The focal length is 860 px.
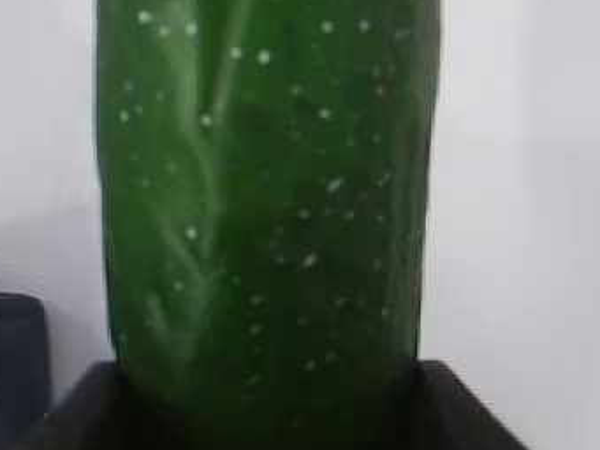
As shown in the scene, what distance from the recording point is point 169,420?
105 mm

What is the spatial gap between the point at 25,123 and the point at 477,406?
330mm

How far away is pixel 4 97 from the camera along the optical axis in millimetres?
395

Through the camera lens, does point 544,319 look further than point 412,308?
Yes

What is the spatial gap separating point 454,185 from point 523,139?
3.3cm

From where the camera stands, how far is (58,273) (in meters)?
0.37

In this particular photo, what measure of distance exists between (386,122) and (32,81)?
1.081 feet

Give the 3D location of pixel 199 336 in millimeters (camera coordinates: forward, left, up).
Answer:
(99, 12, -13)

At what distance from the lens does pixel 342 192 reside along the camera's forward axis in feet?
0.32

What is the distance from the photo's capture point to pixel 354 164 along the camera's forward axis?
97 millimetres

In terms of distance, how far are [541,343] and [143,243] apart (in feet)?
0.88

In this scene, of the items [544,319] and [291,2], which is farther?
[544,319]

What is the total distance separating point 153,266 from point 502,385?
26.2 cm

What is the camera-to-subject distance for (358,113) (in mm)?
97

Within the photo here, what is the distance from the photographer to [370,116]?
9.7 cm

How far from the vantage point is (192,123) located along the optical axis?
3.74 inches

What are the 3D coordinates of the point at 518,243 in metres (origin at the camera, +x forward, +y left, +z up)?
(0.350, -0.087, -0.007)

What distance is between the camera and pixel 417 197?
10.9 cm

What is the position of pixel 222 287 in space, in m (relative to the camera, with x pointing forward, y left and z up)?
(0.097, 0.009, -0.007)

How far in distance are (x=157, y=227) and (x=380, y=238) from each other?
2.6 centimetres

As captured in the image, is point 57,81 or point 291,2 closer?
point 291,2
